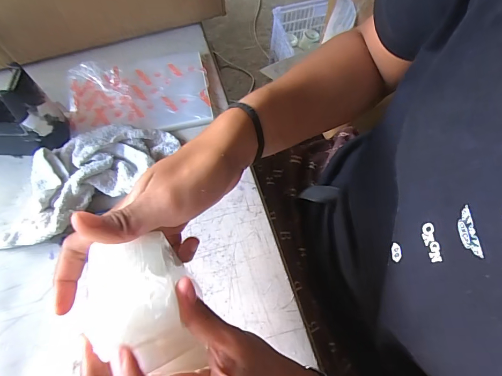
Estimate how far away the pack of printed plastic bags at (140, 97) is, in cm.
44.3
